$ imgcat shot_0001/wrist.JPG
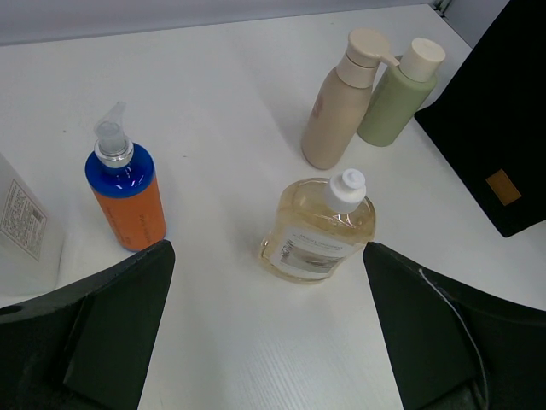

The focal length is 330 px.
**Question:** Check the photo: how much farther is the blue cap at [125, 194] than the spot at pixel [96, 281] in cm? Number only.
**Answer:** 17.6

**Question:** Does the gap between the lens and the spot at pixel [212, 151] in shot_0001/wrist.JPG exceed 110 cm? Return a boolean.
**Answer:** false

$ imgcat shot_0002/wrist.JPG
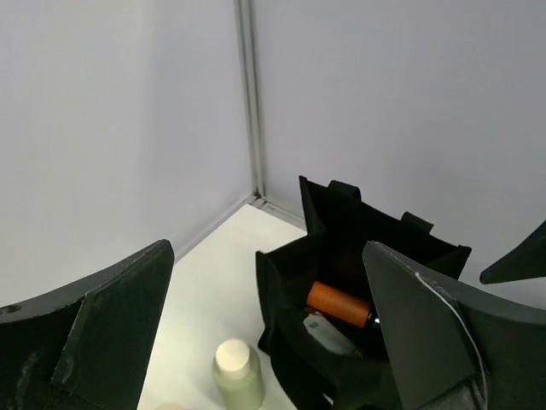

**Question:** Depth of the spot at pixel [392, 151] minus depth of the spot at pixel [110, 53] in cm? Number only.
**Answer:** 16.4

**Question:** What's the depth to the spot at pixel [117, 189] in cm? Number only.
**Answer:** 60.2

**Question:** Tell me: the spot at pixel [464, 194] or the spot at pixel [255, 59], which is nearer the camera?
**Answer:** spot at pixel [464, 194]

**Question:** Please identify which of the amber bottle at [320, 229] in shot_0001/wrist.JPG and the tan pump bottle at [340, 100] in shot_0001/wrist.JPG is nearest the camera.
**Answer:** amber bottle

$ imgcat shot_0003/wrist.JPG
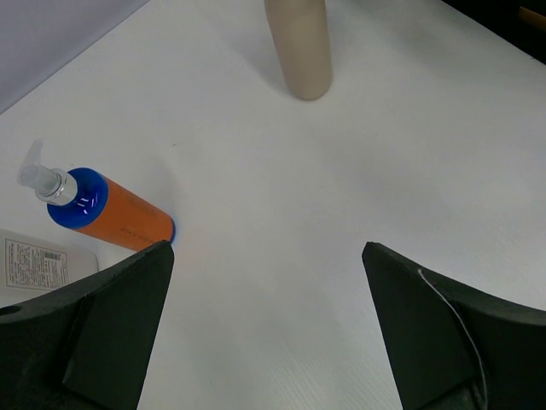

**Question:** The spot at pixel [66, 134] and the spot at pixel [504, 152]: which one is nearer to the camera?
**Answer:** spot at pixel [504, 152]

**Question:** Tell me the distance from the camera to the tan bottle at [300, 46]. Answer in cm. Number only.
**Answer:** 34.3

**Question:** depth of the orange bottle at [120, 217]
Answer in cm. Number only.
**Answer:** 30.9

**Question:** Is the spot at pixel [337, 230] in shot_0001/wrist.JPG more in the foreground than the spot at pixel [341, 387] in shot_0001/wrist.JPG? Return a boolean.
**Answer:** true

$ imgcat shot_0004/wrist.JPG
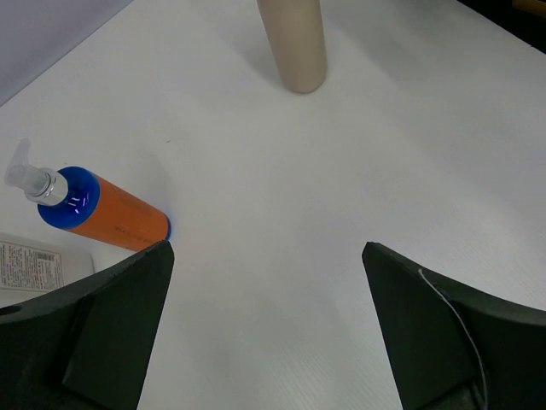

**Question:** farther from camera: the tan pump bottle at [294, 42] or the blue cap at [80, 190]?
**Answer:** tan pump bottle

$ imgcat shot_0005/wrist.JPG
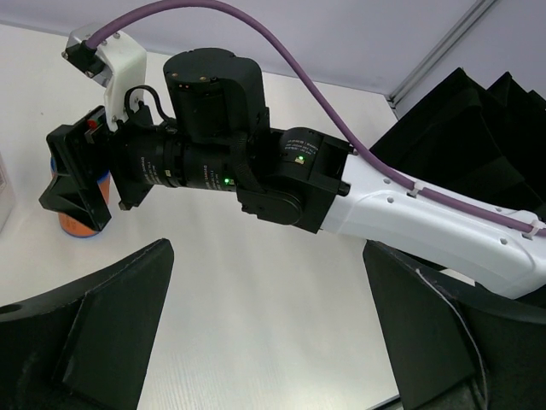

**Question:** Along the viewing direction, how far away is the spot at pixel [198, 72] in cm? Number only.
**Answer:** 22.6

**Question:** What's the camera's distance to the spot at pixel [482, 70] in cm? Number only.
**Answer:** 82.5

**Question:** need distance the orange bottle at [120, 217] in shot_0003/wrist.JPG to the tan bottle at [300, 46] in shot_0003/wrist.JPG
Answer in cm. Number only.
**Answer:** 24.8

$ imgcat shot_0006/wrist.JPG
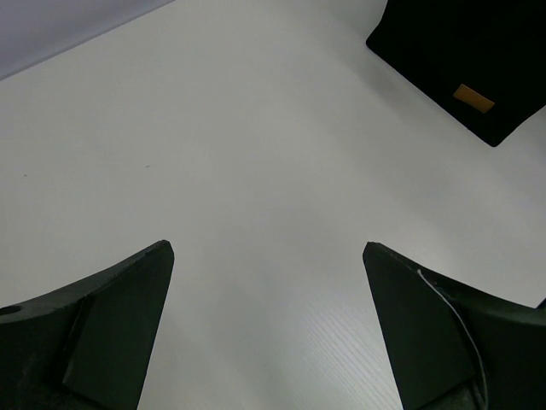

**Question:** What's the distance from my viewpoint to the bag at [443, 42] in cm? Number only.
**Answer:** 42.4

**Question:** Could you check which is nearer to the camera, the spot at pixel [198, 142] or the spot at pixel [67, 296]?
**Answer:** spot at pixel [67, 296]

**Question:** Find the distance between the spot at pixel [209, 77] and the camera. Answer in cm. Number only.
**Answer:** 50.6

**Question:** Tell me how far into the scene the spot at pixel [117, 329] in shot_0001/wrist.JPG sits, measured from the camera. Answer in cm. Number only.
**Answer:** 9.7

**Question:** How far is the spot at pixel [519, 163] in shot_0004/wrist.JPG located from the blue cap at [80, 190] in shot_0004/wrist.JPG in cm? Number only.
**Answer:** 41.7

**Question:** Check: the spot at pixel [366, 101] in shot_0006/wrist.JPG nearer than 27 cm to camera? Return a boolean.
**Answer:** false

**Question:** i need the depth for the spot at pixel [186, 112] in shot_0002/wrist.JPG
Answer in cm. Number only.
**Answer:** 67.1

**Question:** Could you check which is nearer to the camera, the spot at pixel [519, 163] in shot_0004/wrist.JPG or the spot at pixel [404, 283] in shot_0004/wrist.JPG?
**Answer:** spot at pixel [404, 283] in shot_0004/wrist.JPG

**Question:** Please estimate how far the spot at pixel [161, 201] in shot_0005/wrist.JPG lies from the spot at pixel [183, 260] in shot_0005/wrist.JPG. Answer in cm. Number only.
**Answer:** 9.8

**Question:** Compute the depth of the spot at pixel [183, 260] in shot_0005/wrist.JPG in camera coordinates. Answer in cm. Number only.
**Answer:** 46.9

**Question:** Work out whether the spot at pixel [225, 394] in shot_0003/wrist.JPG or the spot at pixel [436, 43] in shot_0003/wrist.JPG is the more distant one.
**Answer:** spot at pixel [436, 43] in shot_0003/wrist.JPG

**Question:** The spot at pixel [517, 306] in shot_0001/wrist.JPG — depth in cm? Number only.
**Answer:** 7.9

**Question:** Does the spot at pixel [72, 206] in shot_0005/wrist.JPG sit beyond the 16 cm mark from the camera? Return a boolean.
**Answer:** true

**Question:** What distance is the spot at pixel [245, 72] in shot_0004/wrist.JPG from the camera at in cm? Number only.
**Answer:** 44.6

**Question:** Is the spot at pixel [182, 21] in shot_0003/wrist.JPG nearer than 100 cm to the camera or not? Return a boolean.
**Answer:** true

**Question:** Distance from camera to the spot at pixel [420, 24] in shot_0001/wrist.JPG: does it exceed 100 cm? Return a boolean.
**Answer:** false

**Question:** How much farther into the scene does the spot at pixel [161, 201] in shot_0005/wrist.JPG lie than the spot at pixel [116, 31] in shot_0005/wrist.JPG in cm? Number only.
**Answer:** 24.8

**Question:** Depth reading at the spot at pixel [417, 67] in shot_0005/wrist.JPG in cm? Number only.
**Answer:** 95.0

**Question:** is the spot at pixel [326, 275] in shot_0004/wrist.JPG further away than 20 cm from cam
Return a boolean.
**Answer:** true

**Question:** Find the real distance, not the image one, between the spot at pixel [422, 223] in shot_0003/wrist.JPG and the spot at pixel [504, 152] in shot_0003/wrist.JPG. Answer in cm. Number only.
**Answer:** 11.7

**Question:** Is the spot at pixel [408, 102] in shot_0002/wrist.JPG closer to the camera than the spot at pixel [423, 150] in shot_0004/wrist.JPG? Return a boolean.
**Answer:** false

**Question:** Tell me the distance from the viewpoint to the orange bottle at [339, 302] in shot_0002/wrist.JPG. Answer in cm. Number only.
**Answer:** 61.9

